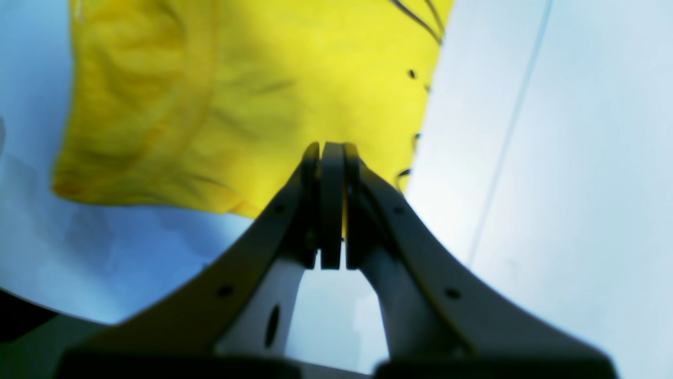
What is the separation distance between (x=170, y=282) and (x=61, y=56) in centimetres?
19.4

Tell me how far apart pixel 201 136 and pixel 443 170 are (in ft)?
0.59

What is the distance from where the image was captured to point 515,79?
203mm

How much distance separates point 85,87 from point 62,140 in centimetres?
4.8

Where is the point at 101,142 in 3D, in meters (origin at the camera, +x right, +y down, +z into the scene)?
(-0.176, -0.035, 0.214)

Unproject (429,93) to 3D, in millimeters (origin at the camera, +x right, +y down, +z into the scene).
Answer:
(66, -69, 206)

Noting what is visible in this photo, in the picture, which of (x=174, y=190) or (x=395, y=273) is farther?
(x=174, y=190)

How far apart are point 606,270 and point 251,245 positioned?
0.28m

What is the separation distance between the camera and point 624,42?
0.640 ft

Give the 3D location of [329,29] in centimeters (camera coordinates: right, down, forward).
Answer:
(-0.6, -11.1, 19.9)

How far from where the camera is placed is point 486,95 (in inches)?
8.08

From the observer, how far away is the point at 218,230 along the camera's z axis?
0.23 meters

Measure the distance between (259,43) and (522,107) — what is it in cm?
19.1

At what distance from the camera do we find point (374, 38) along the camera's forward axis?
0.20 m

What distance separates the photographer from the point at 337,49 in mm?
202

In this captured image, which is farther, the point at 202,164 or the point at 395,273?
the point at 202,164

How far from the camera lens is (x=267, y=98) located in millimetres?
208

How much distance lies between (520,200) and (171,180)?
263 mm

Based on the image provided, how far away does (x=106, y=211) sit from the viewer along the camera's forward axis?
0.23 metres

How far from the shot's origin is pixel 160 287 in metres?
0.24
